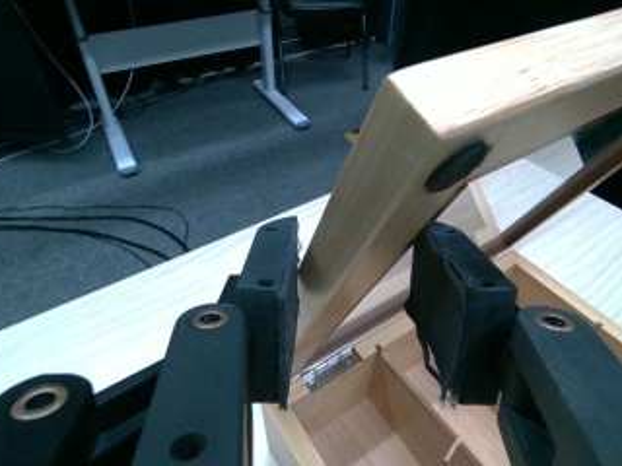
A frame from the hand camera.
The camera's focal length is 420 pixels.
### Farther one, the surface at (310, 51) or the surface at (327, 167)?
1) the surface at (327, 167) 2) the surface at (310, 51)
2

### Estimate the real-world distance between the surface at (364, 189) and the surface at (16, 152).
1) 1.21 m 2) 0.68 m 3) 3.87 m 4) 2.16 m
4

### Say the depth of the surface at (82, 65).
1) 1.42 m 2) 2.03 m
2

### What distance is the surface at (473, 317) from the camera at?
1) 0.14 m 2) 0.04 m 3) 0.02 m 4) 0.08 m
4

